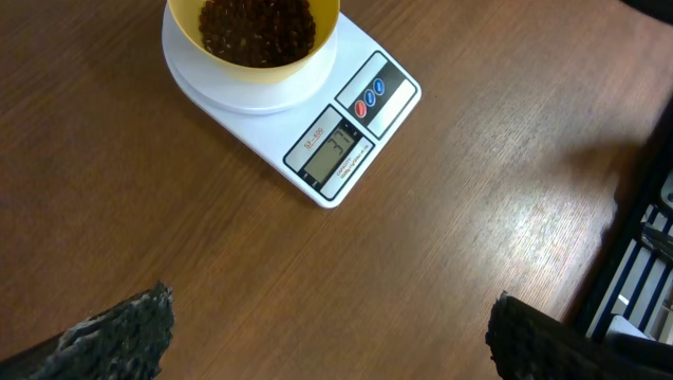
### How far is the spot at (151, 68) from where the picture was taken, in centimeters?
30.1 cm

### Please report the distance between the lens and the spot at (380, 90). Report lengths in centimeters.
31.9 cm

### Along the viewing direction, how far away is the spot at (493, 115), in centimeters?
36.2 cm

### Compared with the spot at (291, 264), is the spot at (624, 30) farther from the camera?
Yes

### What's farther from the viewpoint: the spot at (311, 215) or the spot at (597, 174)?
The spot at (597, 174)

